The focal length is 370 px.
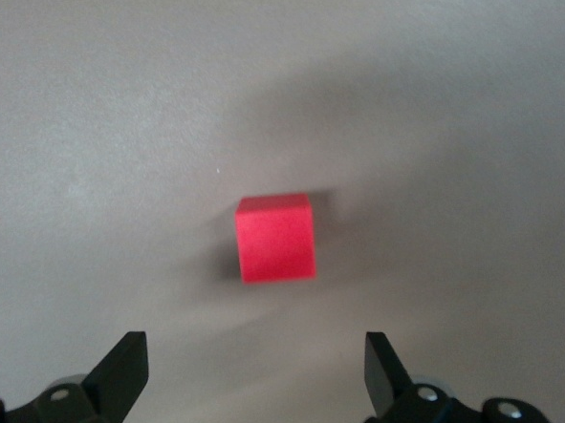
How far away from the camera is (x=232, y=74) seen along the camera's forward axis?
0.185 m

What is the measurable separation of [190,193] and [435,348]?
0.168m

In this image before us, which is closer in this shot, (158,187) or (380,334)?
(380,334)

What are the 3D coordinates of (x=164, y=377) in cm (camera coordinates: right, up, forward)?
(-7.1, -10.1, 22.1)

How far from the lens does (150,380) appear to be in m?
0.222

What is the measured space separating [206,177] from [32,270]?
114 millimetres

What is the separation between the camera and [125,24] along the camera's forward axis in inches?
7.06

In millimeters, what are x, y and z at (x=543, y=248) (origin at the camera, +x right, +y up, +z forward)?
(146, -21, 206)

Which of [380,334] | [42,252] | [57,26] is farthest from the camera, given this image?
[42,252]

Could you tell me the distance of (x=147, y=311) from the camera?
0.695 feet

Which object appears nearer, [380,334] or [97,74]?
[380,334]

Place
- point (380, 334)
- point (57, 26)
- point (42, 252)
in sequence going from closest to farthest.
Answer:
point (380, 334) → point (57, 26) → point (42, 252)

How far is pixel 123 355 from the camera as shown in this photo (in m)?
0.128

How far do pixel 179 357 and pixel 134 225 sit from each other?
0.274 ft

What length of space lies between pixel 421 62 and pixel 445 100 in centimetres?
2.3

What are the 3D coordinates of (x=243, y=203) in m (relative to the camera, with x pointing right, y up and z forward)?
(-0.020, 0.004, 0.186)

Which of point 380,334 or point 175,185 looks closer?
point 380,334

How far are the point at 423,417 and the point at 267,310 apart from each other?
5.00 inches

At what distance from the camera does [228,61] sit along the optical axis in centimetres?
18.3

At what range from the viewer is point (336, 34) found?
18.1 cm

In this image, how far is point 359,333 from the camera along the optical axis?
0.709 ft

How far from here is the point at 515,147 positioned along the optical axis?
0.194 metres

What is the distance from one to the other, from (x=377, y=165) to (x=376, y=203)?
21mm
